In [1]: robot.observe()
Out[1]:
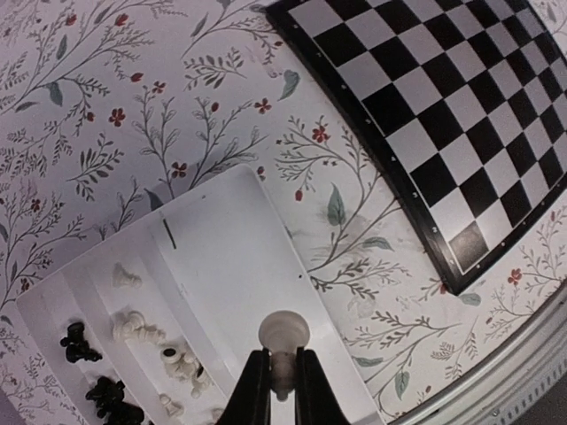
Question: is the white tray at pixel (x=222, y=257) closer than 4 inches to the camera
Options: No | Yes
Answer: No

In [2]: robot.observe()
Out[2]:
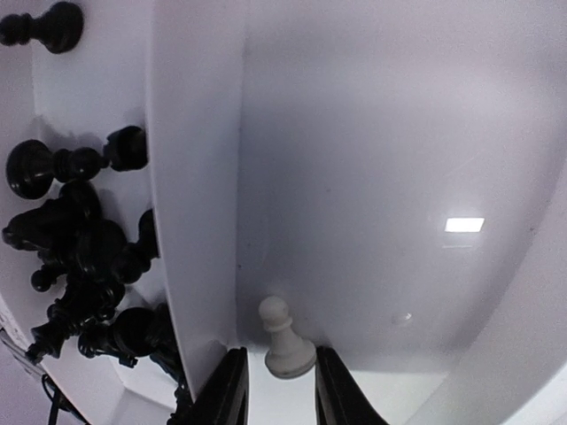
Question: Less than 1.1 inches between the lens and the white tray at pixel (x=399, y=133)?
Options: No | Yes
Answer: No

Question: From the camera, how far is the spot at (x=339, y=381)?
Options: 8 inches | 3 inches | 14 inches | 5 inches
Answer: 3 inches

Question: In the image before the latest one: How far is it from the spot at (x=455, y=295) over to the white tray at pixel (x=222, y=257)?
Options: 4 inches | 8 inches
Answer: 8 inches

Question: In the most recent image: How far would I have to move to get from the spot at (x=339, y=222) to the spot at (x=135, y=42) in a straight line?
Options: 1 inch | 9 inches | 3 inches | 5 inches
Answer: 3 inches

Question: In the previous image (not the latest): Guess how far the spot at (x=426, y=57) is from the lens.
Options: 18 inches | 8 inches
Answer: 8 inches

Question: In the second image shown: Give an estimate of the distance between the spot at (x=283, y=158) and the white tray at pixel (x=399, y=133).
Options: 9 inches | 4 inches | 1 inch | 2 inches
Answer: 1 inch

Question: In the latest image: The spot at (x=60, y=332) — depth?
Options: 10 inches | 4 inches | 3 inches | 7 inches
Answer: 3 inches

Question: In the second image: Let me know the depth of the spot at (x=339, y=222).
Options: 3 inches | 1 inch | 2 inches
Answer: 3 inches

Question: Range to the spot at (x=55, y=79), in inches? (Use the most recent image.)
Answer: 3 inches

